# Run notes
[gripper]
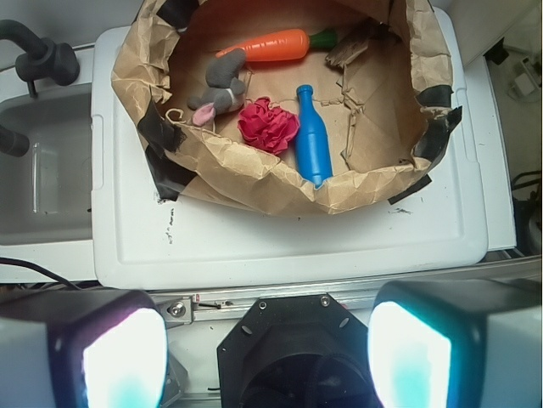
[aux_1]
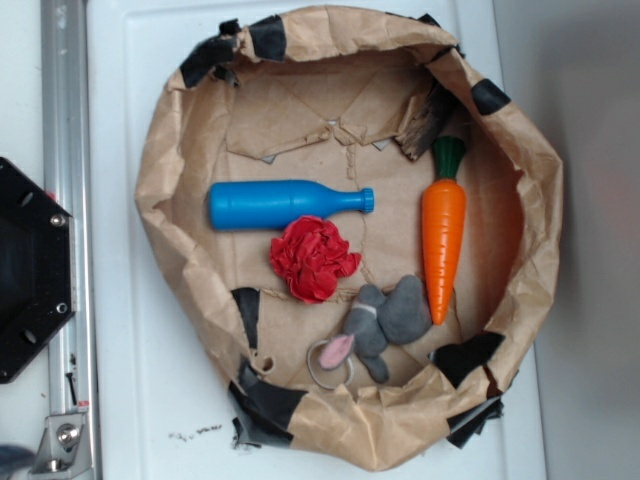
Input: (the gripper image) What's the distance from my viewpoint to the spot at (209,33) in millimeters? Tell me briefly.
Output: The depth of the spot at (209,33) is 324 mm.
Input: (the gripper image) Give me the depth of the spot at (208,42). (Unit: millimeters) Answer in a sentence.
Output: Seen from the camera, the spot at (208,42) lies at a depth of 326 mm.
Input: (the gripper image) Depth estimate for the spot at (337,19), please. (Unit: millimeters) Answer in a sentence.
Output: The spot at (337,19) lies at roughly 310 mm from the camera.
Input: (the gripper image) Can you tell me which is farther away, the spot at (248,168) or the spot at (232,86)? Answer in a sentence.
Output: Depth comparison of the spot at (248,168) and the spot at (232,86): the farther is the spot at (232,86).
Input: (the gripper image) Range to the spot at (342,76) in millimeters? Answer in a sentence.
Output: The distance from the camera to the spot at (342,76) is 317 mm.
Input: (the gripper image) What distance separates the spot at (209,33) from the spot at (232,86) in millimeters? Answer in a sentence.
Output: The straight-line distance between the spot at (209,33) and the spot at (232,86) is 88 mm.
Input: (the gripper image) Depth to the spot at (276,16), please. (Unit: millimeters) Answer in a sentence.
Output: Along the camera's viewing axis, the spot at (276,16) is 313 mm out.
